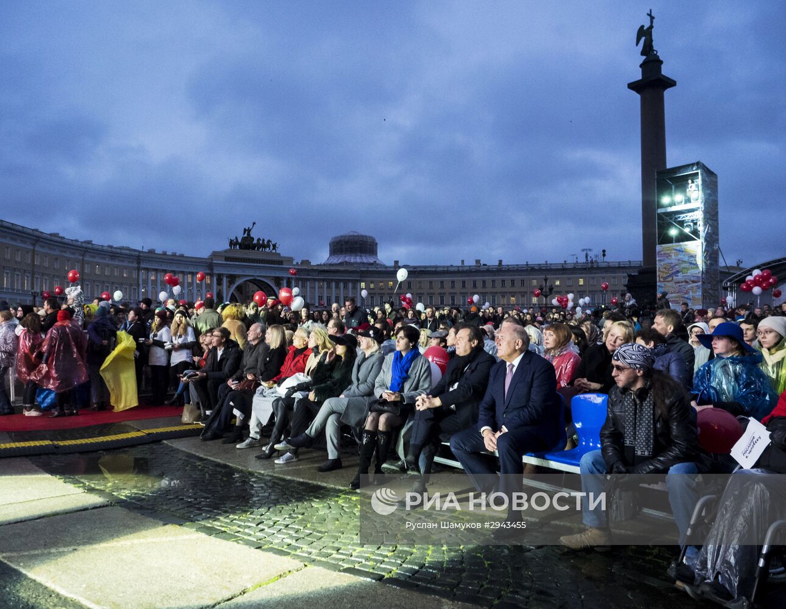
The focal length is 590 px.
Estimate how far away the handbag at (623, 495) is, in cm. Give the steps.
Edges: (622, 474), (622, 521)
Real span: about 34.5 cm
Span in the image = 521 - 474 = 47 px
Distance from the camera = focal length * real span / span in the image = 590 * 34.5 / 47 = 433.1 cm
